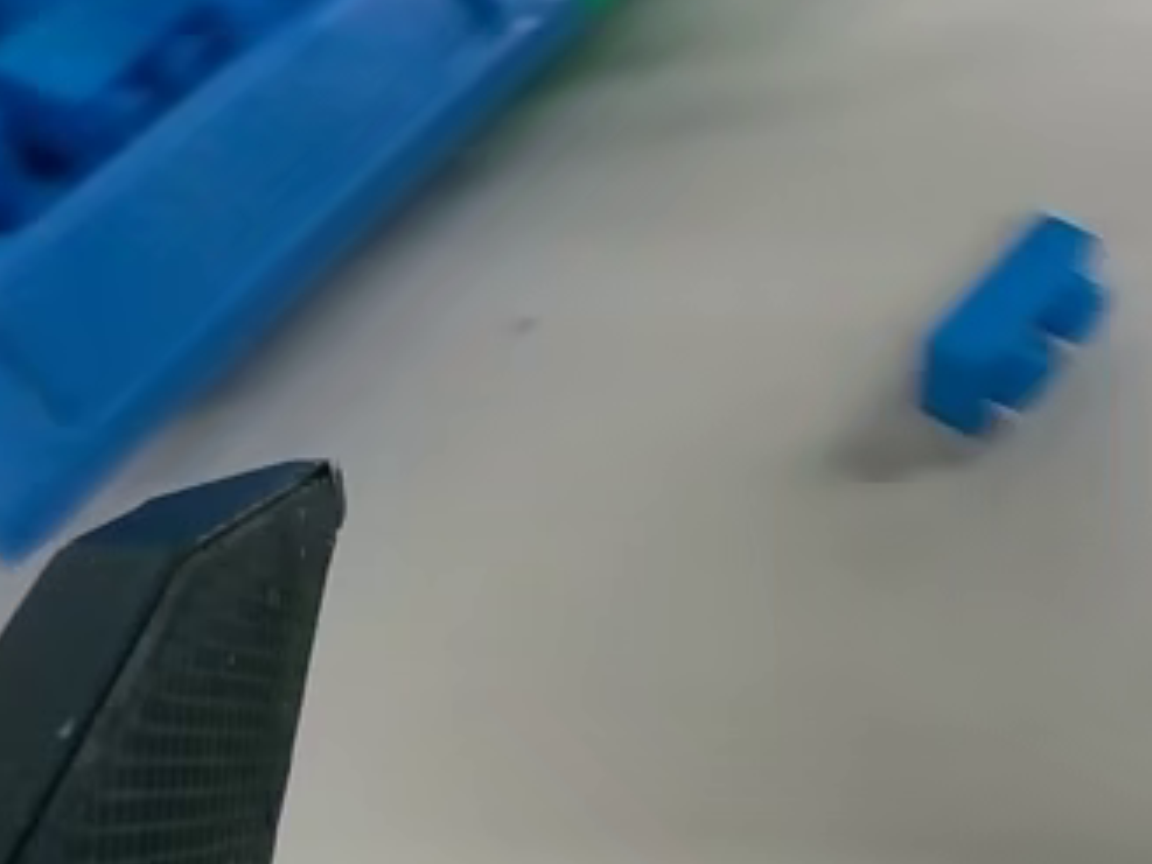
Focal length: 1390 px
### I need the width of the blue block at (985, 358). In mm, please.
16 mm

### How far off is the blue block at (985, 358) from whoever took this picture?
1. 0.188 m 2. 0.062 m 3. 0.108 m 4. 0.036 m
1. 0.188 m

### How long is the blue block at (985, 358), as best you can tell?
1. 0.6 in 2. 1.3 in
2. 1.3 in

